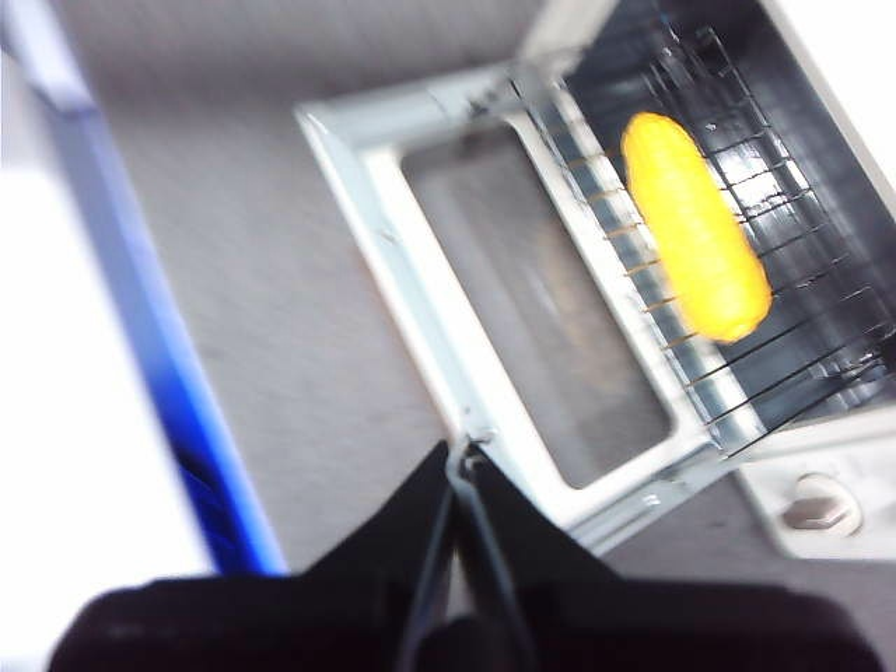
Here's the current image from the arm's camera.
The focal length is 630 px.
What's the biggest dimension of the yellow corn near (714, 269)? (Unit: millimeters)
137
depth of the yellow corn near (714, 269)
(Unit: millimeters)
323
